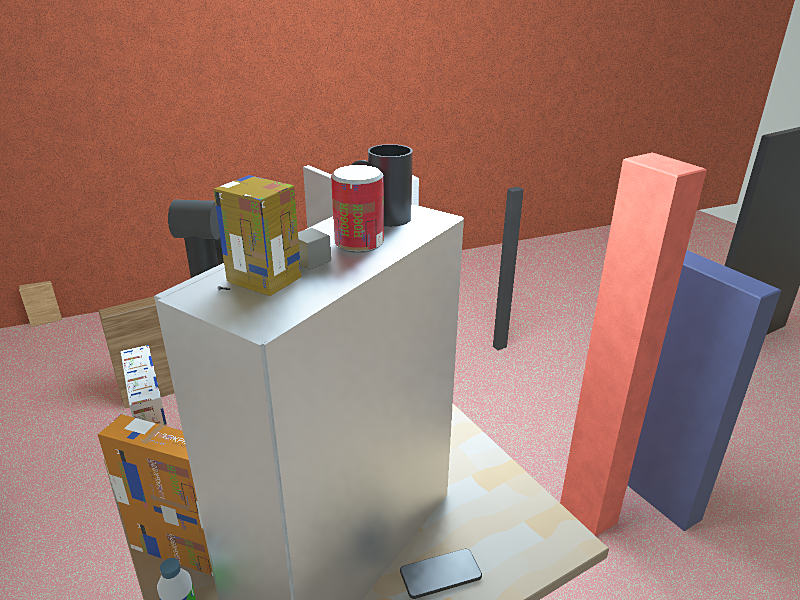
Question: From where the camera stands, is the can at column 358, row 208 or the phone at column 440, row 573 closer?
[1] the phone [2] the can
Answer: 2

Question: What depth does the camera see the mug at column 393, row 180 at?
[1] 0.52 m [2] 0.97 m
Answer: 2

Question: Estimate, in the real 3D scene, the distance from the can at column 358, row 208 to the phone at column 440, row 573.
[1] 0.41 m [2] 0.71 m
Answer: 2

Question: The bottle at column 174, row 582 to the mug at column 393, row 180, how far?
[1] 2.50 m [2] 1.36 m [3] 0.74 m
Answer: 3

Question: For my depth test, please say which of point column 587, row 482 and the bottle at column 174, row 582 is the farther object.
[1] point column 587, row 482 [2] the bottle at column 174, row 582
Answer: 1

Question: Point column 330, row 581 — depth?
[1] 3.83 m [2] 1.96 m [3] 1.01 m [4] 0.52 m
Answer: 3

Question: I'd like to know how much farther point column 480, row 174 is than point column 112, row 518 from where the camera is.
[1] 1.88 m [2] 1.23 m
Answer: 1

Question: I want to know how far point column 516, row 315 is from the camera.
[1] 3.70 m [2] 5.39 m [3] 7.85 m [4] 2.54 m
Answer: 1

